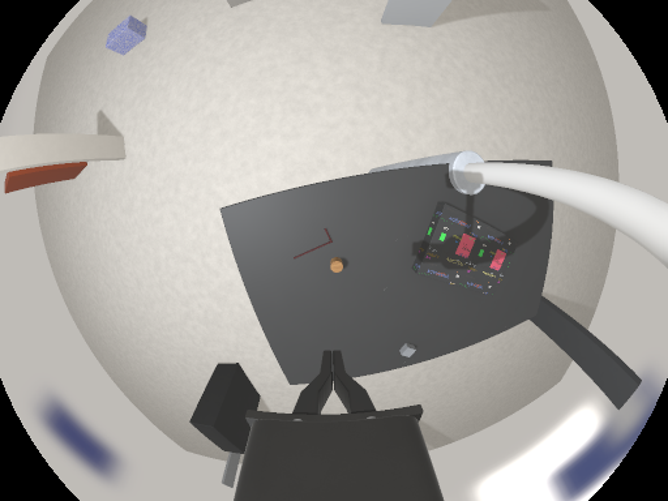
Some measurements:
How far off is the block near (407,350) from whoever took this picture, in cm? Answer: 49.2
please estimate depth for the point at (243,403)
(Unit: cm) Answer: 152.7
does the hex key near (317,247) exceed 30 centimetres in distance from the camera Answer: yes
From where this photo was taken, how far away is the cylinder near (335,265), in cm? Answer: 41.1
